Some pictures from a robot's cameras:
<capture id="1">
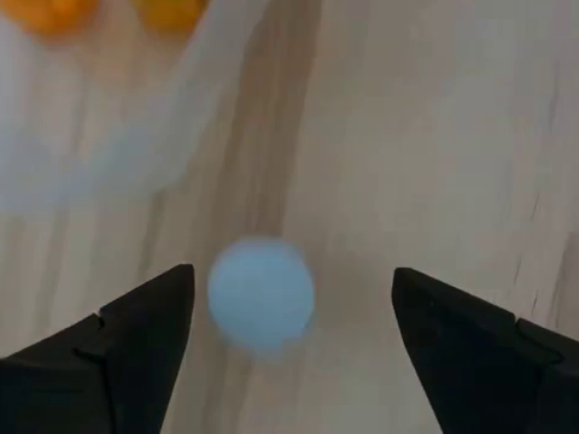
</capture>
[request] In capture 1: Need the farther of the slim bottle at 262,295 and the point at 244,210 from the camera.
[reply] point at 244,210
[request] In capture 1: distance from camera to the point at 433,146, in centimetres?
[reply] 16.8
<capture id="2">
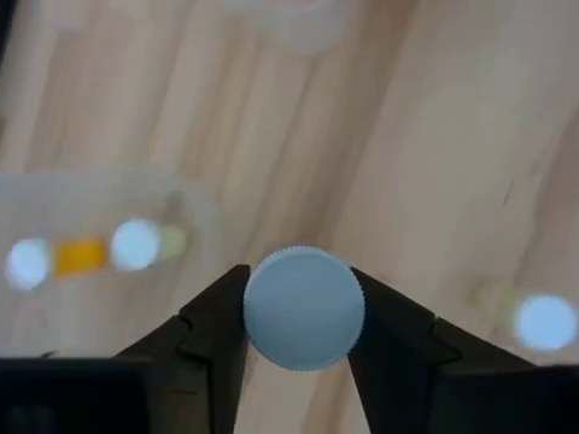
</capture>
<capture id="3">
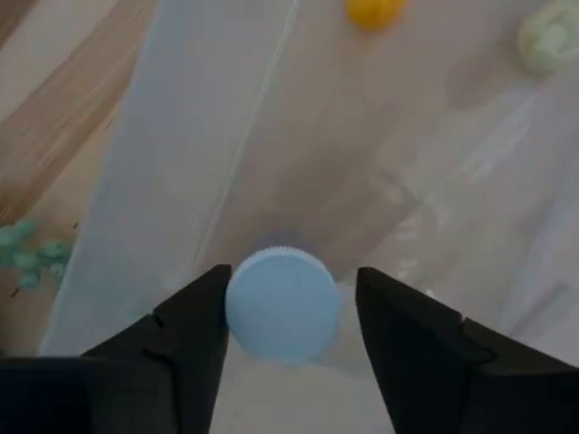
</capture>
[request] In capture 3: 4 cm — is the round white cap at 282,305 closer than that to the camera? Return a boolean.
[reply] false
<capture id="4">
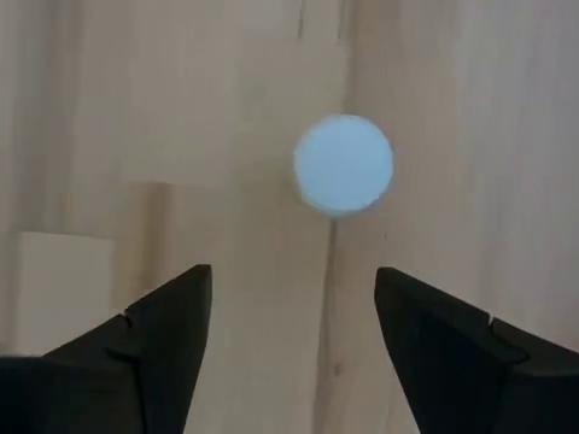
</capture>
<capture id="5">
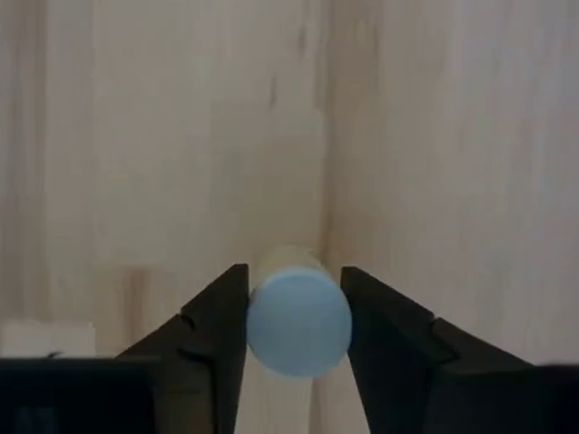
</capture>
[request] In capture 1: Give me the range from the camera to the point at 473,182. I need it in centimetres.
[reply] 16.8
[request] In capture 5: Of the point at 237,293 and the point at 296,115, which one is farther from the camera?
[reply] point at 296,115
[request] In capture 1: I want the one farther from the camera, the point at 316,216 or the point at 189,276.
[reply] point at 316,216
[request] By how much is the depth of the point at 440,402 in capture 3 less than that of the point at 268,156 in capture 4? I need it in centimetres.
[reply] 10.2
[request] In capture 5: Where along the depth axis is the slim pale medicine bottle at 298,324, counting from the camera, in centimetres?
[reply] 9.1
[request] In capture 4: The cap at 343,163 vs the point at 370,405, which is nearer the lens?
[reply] cap at 343,163
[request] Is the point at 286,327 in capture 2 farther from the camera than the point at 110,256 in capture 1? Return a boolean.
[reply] false
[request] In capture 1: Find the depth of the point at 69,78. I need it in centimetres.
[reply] 16.4
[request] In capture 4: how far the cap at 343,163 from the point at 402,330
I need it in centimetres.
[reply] 4.7
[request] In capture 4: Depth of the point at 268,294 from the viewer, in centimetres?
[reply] 17.3
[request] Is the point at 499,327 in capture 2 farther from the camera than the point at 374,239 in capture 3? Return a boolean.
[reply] true
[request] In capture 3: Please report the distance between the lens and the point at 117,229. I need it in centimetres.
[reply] 15.2
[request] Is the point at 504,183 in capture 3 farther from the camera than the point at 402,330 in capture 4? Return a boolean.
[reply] true
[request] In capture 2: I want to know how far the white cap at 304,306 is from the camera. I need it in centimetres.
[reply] 8.3
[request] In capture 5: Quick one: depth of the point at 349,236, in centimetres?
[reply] 16.4
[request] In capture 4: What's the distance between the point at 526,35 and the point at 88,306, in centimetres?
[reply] 22.7
